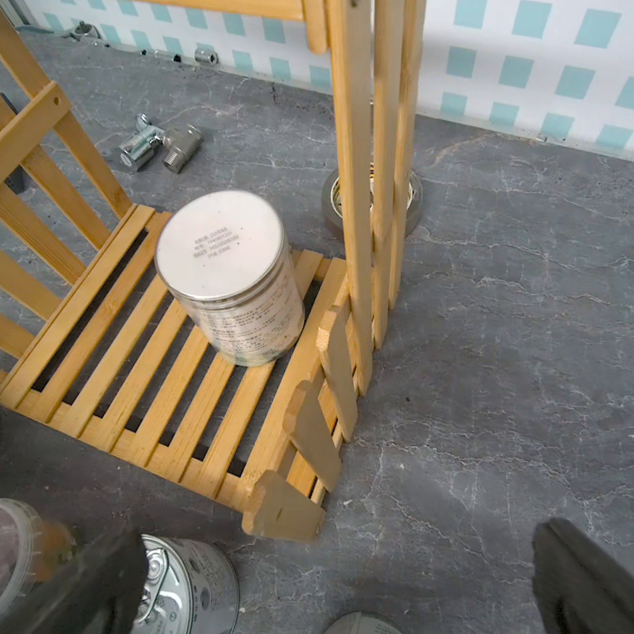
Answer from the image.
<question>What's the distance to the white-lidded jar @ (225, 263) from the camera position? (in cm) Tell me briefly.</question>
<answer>Its depth is about 26.5 cm.</answer>
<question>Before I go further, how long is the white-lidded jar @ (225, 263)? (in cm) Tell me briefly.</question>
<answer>Roughly 12.4 cm.</answer>
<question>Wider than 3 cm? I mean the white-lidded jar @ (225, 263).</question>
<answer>Yes.</answer>
